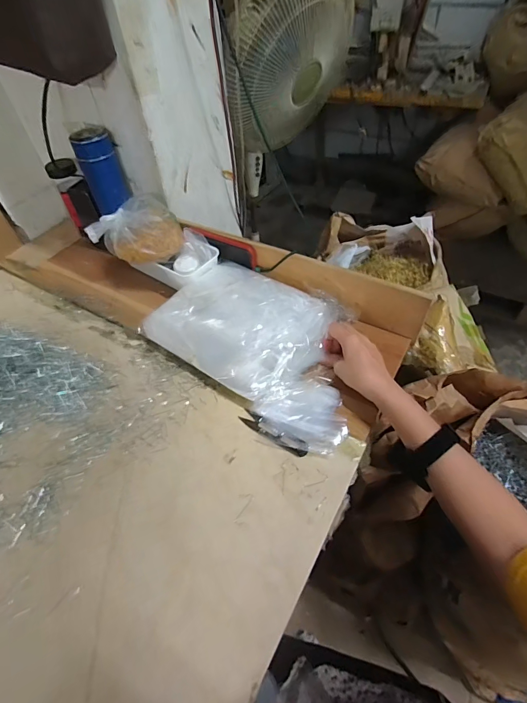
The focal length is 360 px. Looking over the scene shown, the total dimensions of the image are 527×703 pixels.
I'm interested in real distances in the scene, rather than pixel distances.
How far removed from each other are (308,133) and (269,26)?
5.181 feet

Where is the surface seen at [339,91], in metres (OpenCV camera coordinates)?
(0.353, -1.208, 1.659)

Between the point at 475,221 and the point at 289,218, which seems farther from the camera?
the point at 289,218

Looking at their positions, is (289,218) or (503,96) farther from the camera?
(289,218)

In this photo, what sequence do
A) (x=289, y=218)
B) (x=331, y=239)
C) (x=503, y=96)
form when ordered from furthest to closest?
(x=289, y=218) → (x=503, y=96) → (x=331, y=239)

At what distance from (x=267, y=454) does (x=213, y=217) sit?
0.549m

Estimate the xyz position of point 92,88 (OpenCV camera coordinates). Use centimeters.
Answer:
(-26.5, -40.6, 55.1)

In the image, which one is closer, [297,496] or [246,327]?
[297,496]

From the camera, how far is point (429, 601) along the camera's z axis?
29.96 inches

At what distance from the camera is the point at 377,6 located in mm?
1409

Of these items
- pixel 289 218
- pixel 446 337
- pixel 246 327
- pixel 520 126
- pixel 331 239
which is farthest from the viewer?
pixel 289 218

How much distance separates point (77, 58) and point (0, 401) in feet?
1.515

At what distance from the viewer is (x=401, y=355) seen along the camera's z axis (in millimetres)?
539

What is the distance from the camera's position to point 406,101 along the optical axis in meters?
1.608

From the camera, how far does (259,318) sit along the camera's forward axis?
510 millimetres

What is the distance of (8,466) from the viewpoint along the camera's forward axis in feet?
1.496

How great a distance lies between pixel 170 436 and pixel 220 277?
26.5cm

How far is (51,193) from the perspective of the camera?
0.776m

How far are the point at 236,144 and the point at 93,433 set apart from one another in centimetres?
64.4

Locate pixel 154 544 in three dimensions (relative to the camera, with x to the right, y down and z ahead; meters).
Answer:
(-0.121, 0.214, 0.394)

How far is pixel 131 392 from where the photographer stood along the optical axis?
1.696ft

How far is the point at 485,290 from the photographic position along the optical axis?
159.7cm

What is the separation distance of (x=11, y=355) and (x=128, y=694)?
43.2 centimetres
